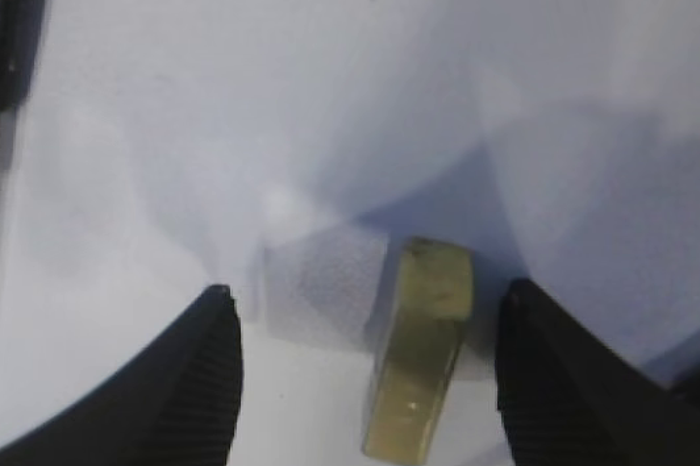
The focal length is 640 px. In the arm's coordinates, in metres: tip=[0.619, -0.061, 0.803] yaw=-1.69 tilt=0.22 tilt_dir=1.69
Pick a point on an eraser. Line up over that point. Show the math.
Eraser: pixel (419, 350)
Spot straight below the gripper: (370, 288)
Gap right in the image: about 0.012 m
Gap up in the image: about 0.006 m (measured in the arm's xy plane; from this camera angle, the point appears below the landing spot)
Image right, in the arm's axes = (cos(yaw), sin(yaw)) = (cos(-1.69), sin(-1.69)) = (-0.119, -0.993)
Image up, in the arm's axes = (-sin(yaw), cos(yaw)) = (0.993, -0.119)
Move = gap right * image right + gap up * image up = 0.012 * (-0.119, -0.993) + 0.006 * (0.993, -0.119) = (0.005, -0.013) m
Goal = tip + move = (0.619, -0.061) + (0.005, -0.013) = (0.624, -0.074) m
Distance to move = sqrt(0.005^2 + (-0.013)^2) = 0.014 m
Lined up before moving (within 0.02 m)? 0.014 < 0.02, so yes
